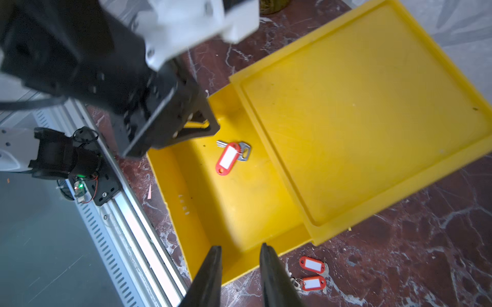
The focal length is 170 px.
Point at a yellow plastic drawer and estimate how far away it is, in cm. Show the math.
Location: (359, 116)
Edges: (267, 56), (357, 222)
Apparent span = √((357 - 267)² + (222 - 56)²) = 189 px
Real span ≈ 18.2 cm
Depth = focal length · real span / apparent span = 170 · 18.2 / 189 = 16.4 cm
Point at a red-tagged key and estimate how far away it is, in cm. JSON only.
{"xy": [231, 152], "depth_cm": 25.4}
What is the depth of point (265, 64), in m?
0.196
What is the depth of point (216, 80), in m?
0.453
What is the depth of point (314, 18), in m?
0.454
